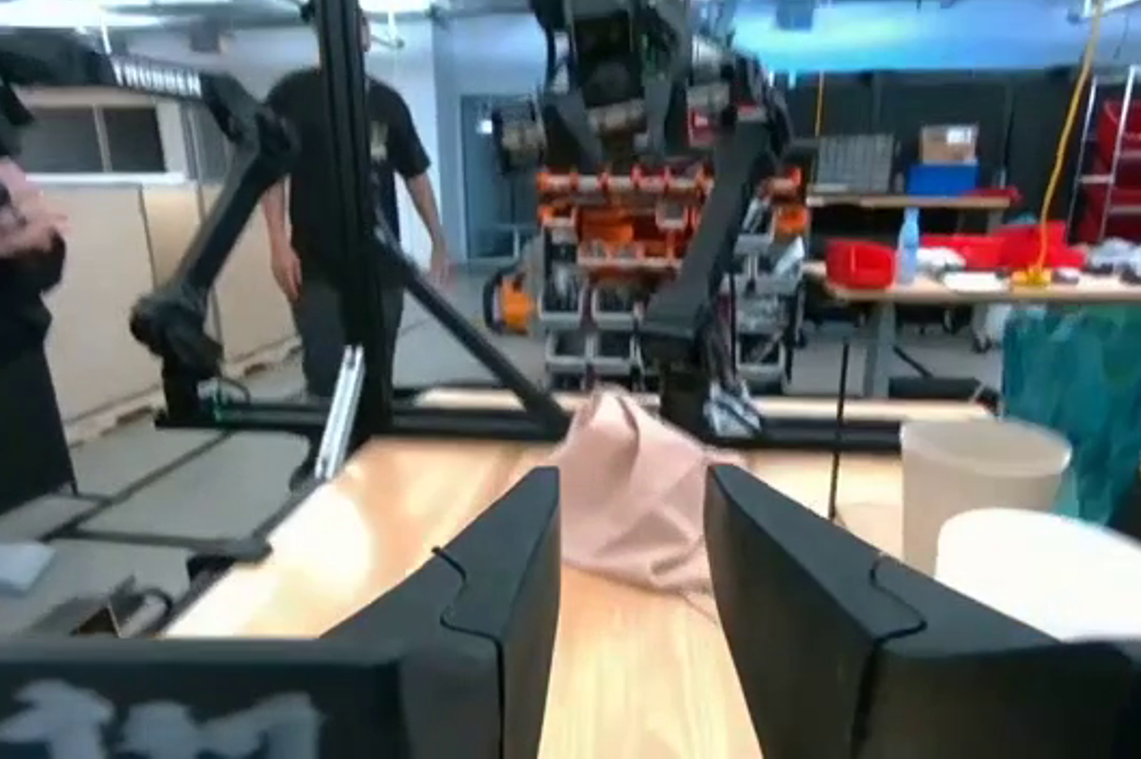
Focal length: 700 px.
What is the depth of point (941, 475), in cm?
35.6
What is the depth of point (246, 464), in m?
2.862
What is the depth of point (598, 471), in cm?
54.8
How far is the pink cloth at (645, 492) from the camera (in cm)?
54.9
